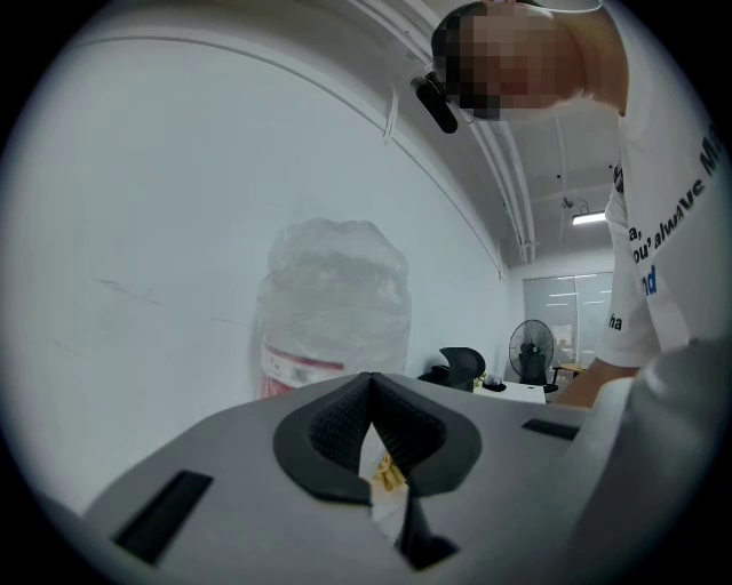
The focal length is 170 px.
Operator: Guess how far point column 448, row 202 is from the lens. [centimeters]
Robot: 108.9 cm
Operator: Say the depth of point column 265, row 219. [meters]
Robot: 0.363 m
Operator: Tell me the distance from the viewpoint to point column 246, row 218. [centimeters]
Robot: 33.4 cm
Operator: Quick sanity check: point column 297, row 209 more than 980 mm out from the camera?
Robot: no
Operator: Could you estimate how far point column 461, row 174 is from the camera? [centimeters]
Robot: 144.1 cm
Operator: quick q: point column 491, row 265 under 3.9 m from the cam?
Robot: yes
